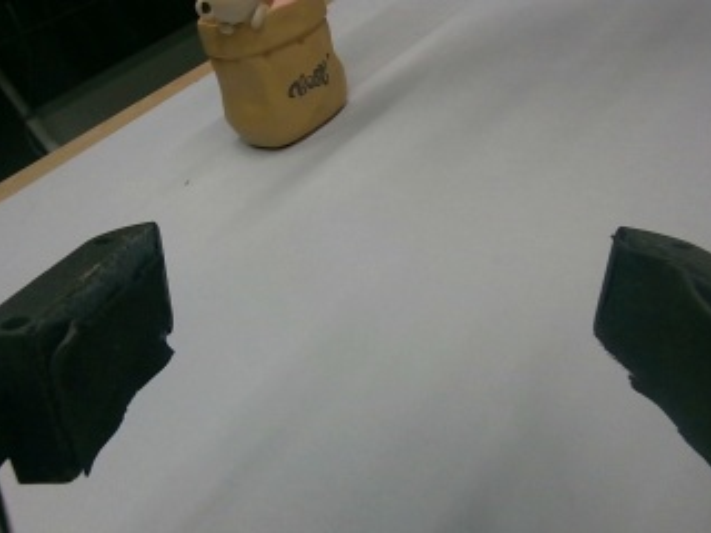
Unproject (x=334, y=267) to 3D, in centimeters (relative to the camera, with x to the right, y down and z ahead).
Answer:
(-1.0, 0.0, 22.0)

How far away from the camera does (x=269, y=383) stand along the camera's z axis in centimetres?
18.2

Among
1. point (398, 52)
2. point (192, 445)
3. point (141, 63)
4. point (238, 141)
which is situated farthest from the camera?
point (141, 63)

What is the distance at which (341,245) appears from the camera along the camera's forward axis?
229 mm

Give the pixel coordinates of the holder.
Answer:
(281, 83)

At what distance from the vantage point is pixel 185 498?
157mm

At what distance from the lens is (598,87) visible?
0.274 meters

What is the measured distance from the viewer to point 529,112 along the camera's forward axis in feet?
0.893

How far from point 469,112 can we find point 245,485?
234 mm

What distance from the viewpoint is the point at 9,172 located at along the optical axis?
141.1 centimetres

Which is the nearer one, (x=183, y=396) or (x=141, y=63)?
(x=183, y=396)

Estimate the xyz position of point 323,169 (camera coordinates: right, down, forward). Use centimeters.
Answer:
(-1.9, -5.7, 28.1)

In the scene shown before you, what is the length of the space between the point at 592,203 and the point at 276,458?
0.166 metres

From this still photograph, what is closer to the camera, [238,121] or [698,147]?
[698,147]

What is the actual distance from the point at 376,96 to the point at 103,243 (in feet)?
0.899

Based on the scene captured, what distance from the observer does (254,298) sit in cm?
21.8

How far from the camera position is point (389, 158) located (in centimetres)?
27.2

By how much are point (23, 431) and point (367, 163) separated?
0.230m
